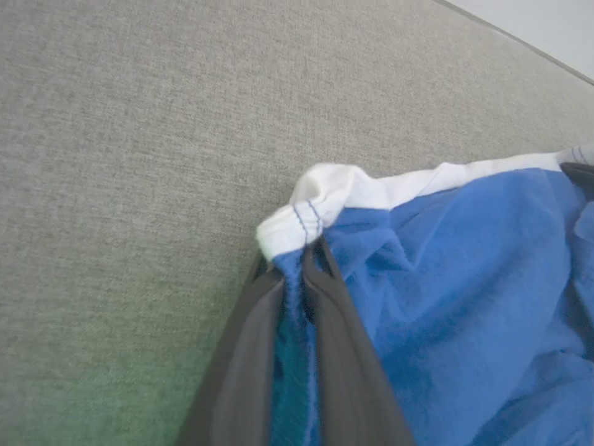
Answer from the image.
d(the spot at pixel (108, 86), the garment located at (477, 278))	179 mm.
camera depth of the garment located at (477, 278)	140 mm.
nearer item, the spot at pixel (318, 201) vs the spot at pixel (63, 15)	The spot at pixel (318, 201).
deeper object, the spot at pixel (568, 88) vs the spot at pixel (376, 247)	The spot at pixel (568, 88).
depth reading for the spot at pixel (411, 214)	146 mm.
the spot at pixel (108, 86) z-depth	117 mm.
